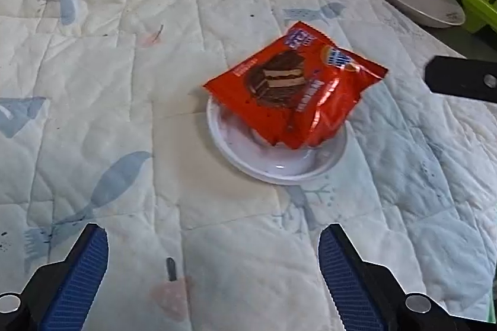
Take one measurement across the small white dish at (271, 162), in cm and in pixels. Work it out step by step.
True size ≈ 8.5 cm
Edges: (211, 136), (341, 158)
Apparent size = √((341 - 211)² + (158 - 136)²) = 132 px
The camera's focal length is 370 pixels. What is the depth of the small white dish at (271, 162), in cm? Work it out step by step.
Depth = focal length · true size / apparent size = 370 · 8.5 / 132 = 23.8 cm
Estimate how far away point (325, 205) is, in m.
0.23
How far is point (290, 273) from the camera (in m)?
0.19
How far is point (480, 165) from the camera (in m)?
0.27
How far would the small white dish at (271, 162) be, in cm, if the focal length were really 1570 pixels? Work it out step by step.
Depth = focal length · true size / apparent size = 1570 · 8.5 / 132 = 101.1 cm
